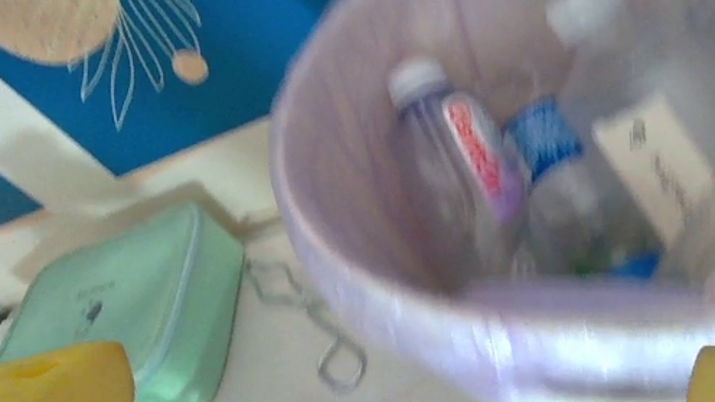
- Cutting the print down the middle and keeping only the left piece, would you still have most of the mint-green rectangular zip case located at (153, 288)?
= yes
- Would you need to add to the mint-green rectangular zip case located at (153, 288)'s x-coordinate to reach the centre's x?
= yes
